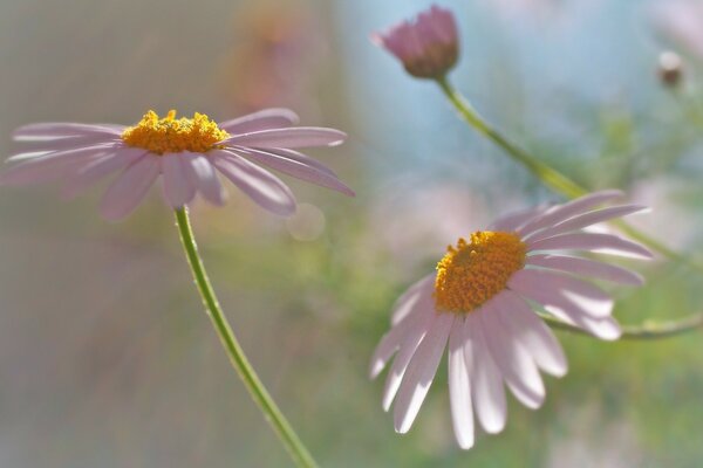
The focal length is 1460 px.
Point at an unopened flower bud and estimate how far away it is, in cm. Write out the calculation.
Location: (423, 43)
Edge pixels: (374, 42), (457, 42)
Size in pixels = 457 - 374 = 83 px
Real size: about 1.2 cm
Depth = focal length * real size / size in pixels = 1460 * 1.2 / 83 = 21.1 cm
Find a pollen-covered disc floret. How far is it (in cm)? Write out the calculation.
Location: (173, 133)
Edge pixels: (122, 133), (229, 133)
Size in pixels = 229 - 122 = 107 px
Real size: about 1.3 cm
Depth = focal length * real size / size in pixels = 1460 * 1.3 / 107 = 17.7 cm
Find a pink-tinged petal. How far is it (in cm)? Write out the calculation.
Location: (459, 386)
Edge pixels: (456, 318), (464, 448)
Size in pixels = sqrt((464 - 456)^2 + (448 - 318)^2) = 130 px
Real size: about 1.4 cm
Depth = focal length * real size / size in pixels = 1460 * 1.4 / 130 = 15.7 cm
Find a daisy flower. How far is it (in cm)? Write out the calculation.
Location: (504, 312)
Edge pixels: (384, 408), (635, 205)
Size in pixels = sqrt((635 - 384)^2 + (408 - 205)^2) = 323 px
Real size: about 3.6 cm
Depth = focal length * real size / size in pixels = 1460 * 3.6 / 323 = 16.3 cm
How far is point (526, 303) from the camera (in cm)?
15.5
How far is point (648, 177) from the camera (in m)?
0.258
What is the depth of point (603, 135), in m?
0.277
